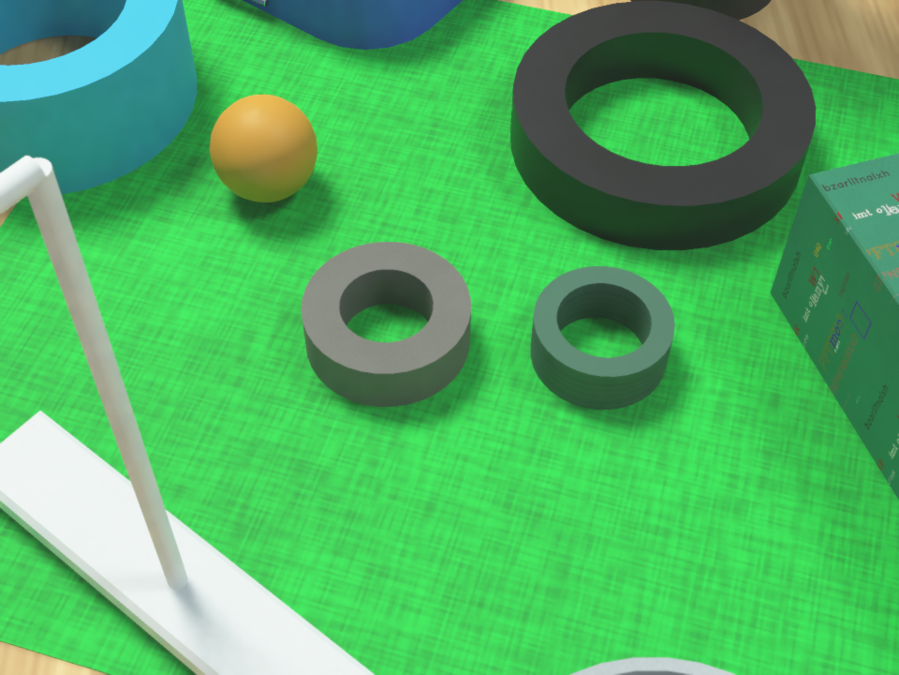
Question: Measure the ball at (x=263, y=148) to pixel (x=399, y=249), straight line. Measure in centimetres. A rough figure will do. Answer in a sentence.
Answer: The actual distance between the ball at (x=263, y=148) and pixel (x=399, y=249) is close to 6 centimetres.

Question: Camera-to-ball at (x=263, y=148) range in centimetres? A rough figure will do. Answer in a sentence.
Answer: The ball at (x=263, y=148) appears at a camera distance of 46 centimetres.

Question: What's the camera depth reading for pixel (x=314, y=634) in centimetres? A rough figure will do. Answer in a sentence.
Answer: The z-distance from the camera to pixel (x=314, y=634) is 37 centimetres.

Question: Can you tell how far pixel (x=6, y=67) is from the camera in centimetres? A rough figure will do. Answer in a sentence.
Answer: Pixel (x=6, y=67) lies at roughly 46 centimetres from the camera.

